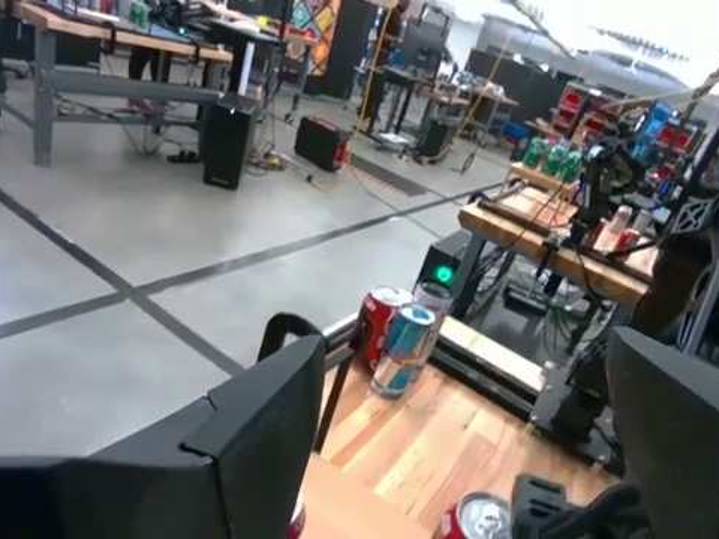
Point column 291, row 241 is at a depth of 3.3 meters.
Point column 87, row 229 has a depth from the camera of 2.7 meters.
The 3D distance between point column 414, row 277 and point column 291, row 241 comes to 0.9 meters.
